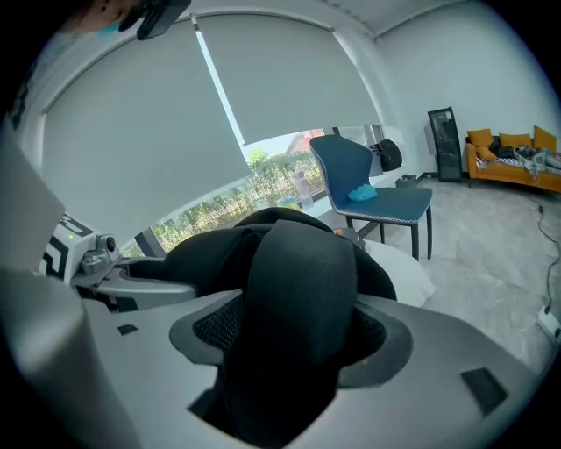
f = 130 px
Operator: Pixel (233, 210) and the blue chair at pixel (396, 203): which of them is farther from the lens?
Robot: pixel (233, 210)
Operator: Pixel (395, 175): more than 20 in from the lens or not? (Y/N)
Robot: Y
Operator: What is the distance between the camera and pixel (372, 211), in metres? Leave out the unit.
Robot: 0.515
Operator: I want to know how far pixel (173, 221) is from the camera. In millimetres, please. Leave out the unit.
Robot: 805
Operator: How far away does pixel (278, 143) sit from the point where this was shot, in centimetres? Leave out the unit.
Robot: 102.1
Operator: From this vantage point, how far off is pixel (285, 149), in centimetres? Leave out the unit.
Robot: 107.0
